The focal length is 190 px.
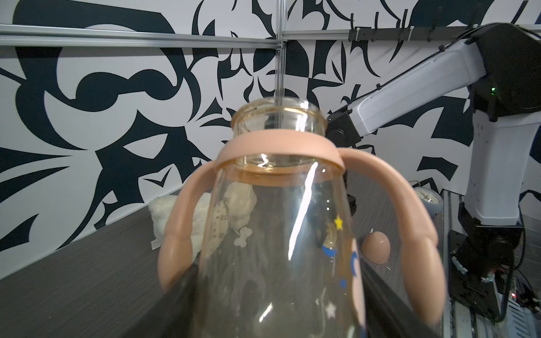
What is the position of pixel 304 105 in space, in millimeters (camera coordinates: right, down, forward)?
(14, -26, 92)

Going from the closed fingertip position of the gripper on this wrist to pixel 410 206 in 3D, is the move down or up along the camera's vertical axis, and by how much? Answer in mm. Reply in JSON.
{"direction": "up", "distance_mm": 34}

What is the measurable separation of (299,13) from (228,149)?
88.3cm

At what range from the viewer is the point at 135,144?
0.52 meters

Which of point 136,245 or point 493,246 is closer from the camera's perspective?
point 493,246

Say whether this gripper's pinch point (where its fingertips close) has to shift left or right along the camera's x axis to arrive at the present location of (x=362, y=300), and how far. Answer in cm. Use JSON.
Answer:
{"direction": "right", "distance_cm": 3.0}

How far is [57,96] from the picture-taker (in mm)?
390

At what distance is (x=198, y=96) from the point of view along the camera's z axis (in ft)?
2.06

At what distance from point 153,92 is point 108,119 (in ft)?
0.41

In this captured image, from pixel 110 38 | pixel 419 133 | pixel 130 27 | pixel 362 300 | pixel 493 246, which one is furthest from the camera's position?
pixel 419 133

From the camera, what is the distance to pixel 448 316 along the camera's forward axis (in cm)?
34.6

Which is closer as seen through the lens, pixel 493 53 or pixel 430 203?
pixel 493 53

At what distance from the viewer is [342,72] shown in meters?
0.73

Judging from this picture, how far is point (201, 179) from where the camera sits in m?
0.10

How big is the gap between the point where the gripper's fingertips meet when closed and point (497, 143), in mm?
399

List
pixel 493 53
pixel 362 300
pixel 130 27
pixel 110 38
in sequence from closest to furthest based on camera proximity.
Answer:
pixel 362 300
pixel 493 53
pixel 110 38
pixel 130 27

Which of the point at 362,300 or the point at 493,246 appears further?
the point at 493,246

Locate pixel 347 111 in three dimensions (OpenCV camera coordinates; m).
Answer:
(0.123, -0.084, 0.327)

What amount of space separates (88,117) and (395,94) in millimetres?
634

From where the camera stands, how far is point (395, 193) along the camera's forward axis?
8.1 cm

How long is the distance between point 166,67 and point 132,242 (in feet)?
1.43

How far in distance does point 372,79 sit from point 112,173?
0.86 metres

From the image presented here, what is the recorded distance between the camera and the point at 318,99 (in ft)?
2.73

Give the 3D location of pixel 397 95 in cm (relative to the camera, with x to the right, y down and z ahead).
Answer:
(18.9, -9.7, 29.4)

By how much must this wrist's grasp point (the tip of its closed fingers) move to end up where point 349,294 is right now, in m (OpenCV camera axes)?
(0.025, -0.009, -0.032)

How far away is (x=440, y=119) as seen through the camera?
612 mm

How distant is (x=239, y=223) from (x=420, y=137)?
793 millimetres
